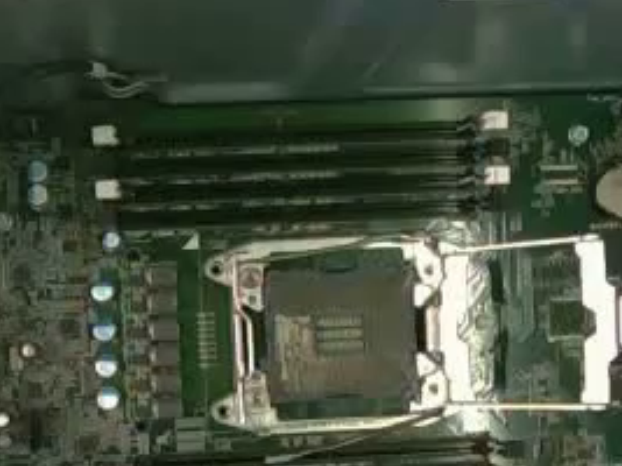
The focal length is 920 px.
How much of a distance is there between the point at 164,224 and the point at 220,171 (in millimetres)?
30

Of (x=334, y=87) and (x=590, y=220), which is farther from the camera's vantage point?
(x=590, y=220)

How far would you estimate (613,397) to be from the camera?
33.2cm

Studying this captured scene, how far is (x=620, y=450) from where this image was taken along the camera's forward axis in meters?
0.38

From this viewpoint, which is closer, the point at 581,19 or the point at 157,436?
the point at 581,19

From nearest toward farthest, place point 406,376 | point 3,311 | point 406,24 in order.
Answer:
point 406,24 → point 3,311 → point 406,376

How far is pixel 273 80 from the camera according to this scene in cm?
34.8

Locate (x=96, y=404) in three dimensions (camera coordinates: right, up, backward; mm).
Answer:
(-83, -66, -344)

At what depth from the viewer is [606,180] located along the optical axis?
38.6cm

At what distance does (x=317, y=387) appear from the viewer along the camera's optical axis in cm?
35.9

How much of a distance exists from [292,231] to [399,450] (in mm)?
96

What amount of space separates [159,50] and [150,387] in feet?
0.43

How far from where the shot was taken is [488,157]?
1.223ft

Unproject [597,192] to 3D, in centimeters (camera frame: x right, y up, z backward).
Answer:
(11.0, 1.4, -38.5)

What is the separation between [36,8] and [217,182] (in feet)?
0.47

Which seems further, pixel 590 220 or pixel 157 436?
pixel 590 220

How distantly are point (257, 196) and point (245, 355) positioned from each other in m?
0.06

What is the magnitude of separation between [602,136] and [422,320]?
0.10 m

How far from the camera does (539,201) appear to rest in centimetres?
38.5

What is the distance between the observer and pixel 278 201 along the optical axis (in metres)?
0.36

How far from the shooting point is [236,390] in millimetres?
353

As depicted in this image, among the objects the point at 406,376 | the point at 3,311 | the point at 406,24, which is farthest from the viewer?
the point at 406,376

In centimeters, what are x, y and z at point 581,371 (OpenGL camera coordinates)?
(9.7, -5.1, -34.4)
